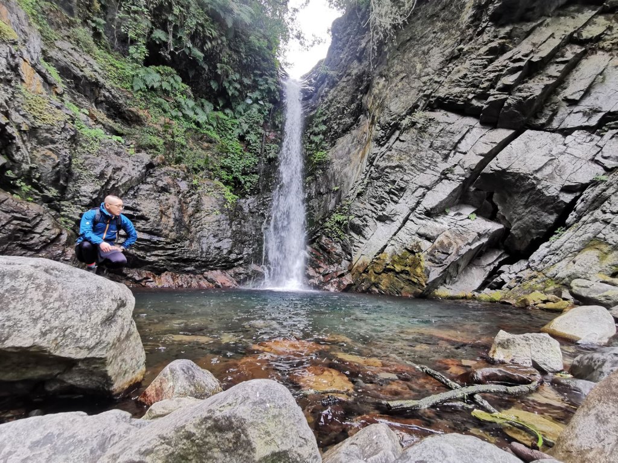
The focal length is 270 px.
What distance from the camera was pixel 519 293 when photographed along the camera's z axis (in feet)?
28.5

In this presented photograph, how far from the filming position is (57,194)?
25.8ft

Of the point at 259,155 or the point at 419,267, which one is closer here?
the point at 419,267

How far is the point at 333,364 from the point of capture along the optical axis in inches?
137

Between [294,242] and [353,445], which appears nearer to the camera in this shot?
[353,445]

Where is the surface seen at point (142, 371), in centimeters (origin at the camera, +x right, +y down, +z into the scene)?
(-169, 142, 279)

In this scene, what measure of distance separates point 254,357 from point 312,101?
60.9ft

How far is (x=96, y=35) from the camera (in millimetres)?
11586

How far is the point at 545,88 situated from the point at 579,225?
493 cm

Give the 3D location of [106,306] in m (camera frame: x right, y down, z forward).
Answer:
(-1.78, 0.66, 2.41)

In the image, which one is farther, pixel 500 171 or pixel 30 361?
pixel 500 171

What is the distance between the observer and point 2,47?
7.00 metres

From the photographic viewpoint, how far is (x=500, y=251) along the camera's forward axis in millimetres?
10406

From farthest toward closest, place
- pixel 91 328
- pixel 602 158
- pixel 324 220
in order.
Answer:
pixel 324 220
pixel 602 158
pixel 91 328

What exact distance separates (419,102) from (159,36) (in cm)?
1258

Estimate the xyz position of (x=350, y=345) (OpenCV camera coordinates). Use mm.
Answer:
(640, 1762, 4246)

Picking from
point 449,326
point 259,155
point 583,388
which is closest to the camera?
point 583,388

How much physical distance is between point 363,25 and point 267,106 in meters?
7.51

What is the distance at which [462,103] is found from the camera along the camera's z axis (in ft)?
35.8

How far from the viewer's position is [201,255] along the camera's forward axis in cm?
1089

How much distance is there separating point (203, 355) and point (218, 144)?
13094 mm

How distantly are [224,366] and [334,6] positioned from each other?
75.9ft

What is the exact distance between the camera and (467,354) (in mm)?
3982
